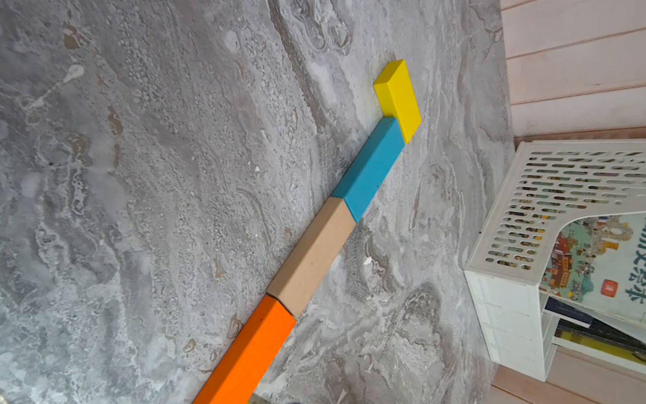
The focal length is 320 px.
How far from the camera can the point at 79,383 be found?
139mm

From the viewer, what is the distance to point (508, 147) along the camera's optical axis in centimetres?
58.5

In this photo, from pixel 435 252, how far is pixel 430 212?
2.25 inches

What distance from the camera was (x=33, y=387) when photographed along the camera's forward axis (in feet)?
0.41

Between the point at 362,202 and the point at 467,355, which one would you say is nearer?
the point at 362,202

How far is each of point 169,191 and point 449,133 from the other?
347mm

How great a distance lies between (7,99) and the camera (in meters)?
0.12

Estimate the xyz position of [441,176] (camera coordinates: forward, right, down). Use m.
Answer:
(0.419, 0.136, -0.025)

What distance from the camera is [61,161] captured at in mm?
130

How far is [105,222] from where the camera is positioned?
0.14m

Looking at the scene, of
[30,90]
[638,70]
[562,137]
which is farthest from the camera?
[562,137]

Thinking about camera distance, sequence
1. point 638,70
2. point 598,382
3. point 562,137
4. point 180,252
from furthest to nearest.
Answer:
point 598,382, point 562,137, point 638,70, point 180,252

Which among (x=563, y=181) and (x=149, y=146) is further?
(x=563, y=181)

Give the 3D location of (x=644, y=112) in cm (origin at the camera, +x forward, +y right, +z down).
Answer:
(54.0, 43.4, -11.0)

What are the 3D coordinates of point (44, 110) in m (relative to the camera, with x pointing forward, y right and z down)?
(0.125, -0.119, -0.037)

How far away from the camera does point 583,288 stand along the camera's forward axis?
49.8cm

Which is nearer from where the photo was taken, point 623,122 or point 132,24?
point 132,24

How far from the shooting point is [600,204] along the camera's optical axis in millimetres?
505

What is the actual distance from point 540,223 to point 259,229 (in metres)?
0.46

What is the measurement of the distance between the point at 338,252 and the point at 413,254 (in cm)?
15.9

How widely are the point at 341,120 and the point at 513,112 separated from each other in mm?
457

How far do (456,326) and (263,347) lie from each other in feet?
1.34

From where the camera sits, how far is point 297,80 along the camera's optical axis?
9.12 inches
